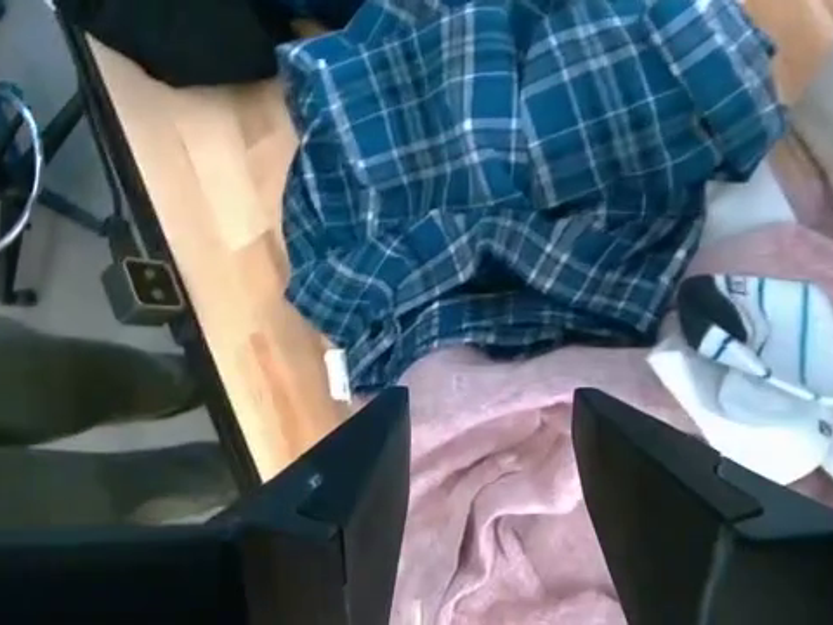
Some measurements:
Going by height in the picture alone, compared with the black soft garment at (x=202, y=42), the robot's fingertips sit lower.
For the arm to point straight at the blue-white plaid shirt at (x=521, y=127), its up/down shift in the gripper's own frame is 0.042 m up.
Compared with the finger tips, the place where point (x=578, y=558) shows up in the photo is lower.
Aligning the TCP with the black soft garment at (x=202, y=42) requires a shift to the left.
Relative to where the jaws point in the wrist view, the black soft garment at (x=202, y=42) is 0.100 m up.
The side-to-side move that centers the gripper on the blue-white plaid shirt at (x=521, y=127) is 0.029 m to the right.
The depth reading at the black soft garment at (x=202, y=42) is 0.430 m.
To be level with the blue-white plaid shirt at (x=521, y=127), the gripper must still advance 0.242 m.
